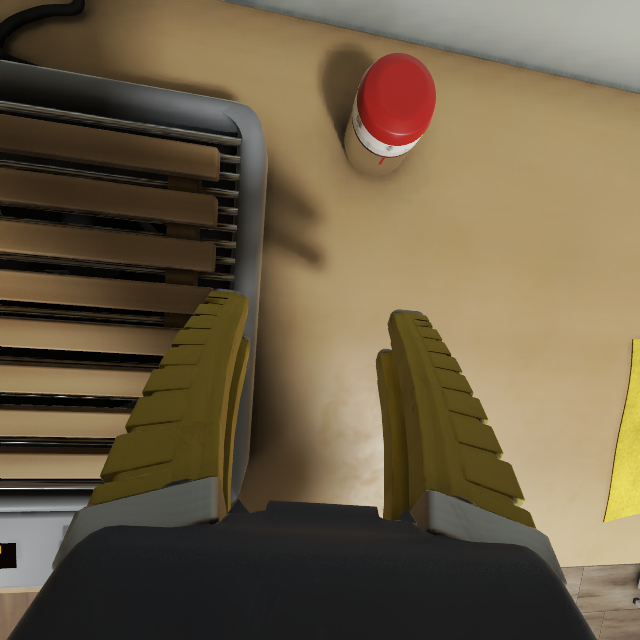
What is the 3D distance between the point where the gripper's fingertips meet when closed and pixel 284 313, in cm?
10.0

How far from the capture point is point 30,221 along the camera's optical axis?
6.48 inches

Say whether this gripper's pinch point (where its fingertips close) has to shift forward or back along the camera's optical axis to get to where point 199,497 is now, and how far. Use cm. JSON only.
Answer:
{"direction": "back", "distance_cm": 9.9}

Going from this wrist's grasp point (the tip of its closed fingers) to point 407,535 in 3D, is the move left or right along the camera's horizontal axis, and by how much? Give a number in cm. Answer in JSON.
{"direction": "right", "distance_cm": 1.9}

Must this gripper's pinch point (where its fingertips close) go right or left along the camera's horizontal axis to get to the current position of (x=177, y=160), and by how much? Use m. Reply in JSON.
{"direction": "left", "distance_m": 0.093}

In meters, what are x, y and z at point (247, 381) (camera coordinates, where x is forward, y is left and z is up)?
(0.198, 0.061, -0.052)

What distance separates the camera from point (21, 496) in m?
0.185

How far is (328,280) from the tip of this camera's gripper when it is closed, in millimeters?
106

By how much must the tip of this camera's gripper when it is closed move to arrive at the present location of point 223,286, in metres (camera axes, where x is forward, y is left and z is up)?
(0.070, 0.087, 0.040)

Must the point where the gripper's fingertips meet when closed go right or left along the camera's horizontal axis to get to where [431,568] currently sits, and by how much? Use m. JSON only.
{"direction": "right", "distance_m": 0.021}

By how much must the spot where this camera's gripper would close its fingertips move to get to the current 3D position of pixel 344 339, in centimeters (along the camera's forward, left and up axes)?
(10.2, -2.8, -1.2)

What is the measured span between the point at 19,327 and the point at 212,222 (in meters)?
0.144

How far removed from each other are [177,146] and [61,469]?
0.783 ft

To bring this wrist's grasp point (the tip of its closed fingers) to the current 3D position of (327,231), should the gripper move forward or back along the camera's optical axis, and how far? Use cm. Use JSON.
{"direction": "forward", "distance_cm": 8.9}

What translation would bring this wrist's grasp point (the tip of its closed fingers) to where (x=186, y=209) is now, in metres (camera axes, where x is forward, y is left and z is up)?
(0.013, 0.089, 0.084)

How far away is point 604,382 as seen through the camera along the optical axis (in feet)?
0.945

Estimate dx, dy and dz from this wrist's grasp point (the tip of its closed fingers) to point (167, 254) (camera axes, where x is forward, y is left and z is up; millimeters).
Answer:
(14, 103, 54)

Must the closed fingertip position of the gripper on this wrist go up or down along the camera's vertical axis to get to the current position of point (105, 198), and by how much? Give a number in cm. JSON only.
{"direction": "up", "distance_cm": 8.8}

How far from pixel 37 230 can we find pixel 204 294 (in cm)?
10.9

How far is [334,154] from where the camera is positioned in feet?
0.751
